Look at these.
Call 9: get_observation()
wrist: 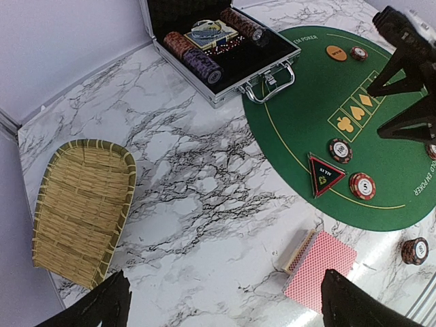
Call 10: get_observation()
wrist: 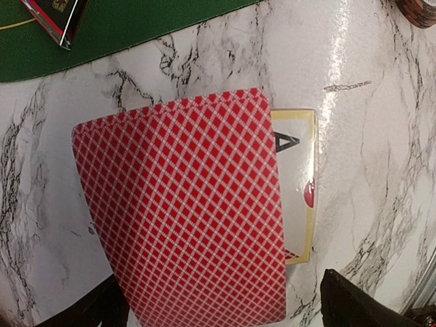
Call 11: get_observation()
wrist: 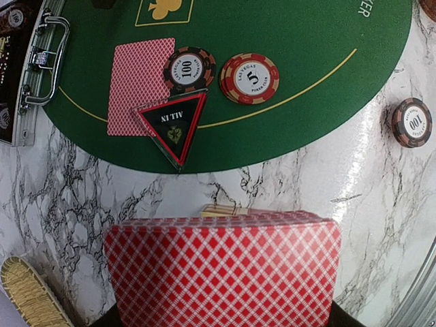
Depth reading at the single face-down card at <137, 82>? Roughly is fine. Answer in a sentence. It's about 19 cm away.
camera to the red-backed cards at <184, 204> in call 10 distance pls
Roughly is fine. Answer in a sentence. That's 7 cm.
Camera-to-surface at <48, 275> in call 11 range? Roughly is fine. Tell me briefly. Approximately 24 cm.
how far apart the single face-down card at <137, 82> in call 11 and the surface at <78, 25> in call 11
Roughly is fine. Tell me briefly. Close to 12 cm.
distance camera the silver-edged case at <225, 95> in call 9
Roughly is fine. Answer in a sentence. Its depth is about 35 cm.
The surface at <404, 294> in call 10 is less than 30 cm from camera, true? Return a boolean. true
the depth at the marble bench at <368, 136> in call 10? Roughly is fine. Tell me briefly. Maybe 10 cm.
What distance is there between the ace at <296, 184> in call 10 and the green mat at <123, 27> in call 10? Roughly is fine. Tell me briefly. roughly 10 cm
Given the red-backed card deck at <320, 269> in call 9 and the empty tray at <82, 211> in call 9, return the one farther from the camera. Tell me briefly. the empty tray
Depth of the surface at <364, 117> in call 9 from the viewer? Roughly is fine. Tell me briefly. Depth: 36 cm.
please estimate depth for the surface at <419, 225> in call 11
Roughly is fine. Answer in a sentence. The camera is 16 cm from the surface at <419, 225> in call 11.
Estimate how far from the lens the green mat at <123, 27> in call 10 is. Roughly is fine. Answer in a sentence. It's 9 cm away.
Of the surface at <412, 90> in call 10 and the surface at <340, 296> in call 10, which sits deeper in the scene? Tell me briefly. the surface at <412, 90> in call 10
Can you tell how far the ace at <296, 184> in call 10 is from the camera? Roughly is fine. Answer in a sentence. It's about 8 cm away.
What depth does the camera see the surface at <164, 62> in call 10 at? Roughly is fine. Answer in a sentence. It's 9 cm away.
